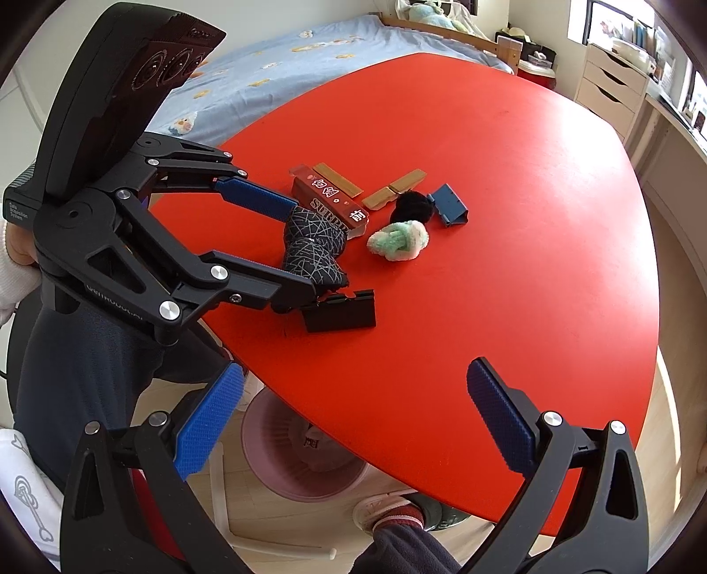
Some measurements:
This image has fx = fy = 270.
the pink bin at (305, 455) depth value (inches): 19.4
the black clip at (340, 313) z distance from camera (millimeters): 148
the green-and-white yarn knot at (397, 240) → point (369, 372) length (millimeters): 81
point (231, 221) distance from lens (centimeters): 21.5
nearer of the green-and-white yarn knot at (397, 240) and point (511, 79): green-and-white yarn knot at (397, 240)
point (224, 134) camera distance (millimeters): 534
